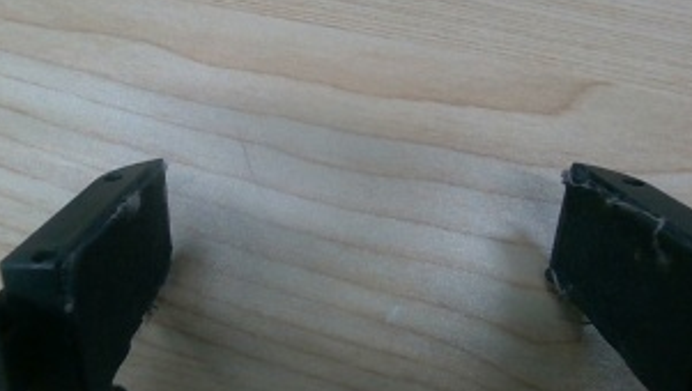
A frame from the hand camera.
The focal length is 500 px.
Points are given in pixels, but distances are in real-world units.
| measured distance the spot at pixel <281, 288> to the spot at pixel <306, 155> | 3.5 centimetres |
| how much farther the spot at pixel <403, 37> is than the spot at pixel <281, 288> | 2.7 centimetres |
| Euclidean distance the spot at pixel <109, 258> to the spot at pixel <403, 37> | 10.6 centimetres |
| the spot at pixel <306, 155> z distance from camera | 13.1 centimetres |
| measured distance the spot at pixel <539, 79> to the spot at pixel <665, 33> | 4.3 centimetres |
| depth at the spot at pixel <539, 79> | 14.2 centimetres |
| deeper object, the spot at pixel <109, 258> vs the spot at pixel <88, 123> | The spot at pixel <88, 123> |
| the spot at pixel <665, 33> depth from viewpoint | 14.9 centimetres |
